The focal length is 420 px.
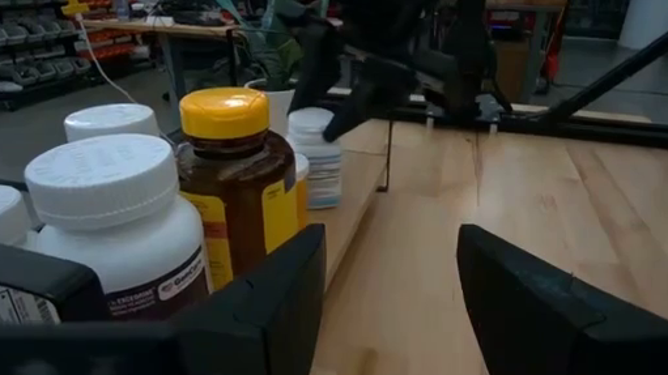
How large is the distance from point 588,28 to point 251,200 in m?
5.762

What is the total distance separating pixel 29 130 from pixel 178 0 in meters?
1.540

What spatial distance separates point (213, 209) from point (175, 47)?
127.69 inches

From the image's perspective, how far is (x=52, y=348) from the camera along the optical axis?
0.121ft

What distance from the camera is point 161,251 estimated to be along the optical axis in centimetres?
17.2

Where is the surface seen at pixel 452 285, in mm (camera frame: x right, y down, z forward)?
(105, 86, 367)

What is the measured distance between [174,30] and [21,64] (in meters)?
2.184

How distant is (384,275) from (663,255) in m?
0.287

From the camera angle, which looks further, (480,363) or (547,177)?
(547,177)

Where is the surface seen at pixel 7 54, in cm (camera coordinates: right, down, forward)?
(-282.5, -115.9, 378.6)

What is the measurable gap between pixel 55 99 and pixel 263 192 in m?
4.621

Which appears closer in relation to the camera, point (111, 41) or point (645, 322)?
point (645, 322)

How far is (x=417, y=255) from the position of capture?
40.6 centimetres

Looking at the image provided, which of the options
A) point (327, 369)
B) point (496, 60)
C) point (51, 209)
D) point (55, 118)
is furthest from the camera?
point (55, 118)

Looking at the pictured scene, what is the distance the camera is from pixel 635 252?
0.409 meters

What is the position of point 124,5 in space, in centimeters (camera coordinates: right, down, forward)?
(-142.4, -124.3, 292.6)

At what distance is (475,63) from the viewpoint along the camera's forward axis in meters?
0.660

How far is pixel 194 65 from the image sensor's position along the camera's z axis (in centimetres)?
338.2

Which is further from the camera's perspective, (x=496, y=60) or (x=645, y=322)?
(x=496, y=60)

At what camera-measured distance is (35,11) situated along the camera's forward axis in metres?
3.947

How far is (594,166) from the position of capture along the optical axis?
0.594 metres

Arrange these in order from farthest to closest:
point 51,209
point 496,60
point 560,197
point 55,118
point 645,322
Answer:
point 55,118 → point 496,60 → point 560,197 → point 51,209 → point 645,322

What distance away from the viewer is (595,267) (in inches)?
15.27
